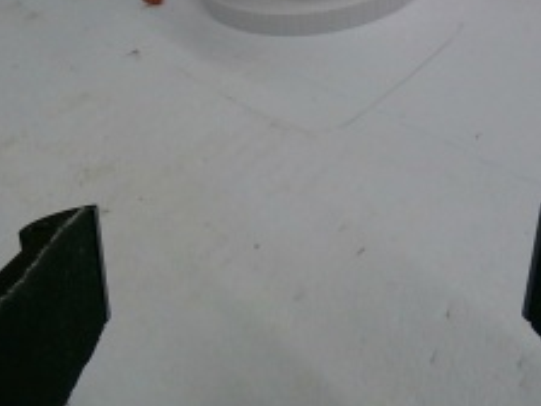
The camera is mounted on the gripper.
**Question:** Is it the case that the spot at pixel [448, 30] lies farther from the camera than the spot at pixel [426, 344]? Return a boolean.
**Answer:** True

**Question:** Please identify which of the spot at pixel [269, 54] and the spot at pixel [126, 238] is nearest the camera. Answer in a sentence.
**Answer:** From the camera's viewpoint, the closer of the spot at pixel [269, 54] and the spot at pixel [126, 238] is the spot at pixel [126, 238].

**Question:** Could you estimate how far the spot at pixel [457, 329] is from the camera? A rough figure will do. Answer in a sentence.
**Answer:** The distance between the camera and the spot at pixel [457, 329] comes out to 18 centimetres.

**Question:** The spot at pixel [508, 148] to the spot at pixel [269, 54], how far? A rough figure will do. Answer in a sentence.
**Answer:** The distance separating the spot at pixel [508, 148] and the spot at pixel [269, 54] is roughly 15 centimetres.

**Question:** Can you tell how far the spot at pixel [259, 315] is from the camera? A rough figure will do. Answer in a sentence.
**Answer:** Seen from the camera, the spot at pixel [259, 315] lies at a depth of 20 centimetres.

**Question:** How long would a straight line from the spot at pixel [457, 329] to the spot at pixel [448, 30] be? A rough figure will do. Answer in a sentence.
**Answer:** Taking depth into account, the spot at pixel [457, 329] and the spot at pixel [448, 30] are 20 centimetres apart.

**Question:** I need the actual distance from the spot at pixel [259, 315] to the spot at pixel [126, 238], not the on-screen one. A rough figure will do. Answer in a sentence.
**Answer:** The segment joining the spot at pixel [259, 315] and the spot at pixel [126, 238] has a length of 8 centimetres.

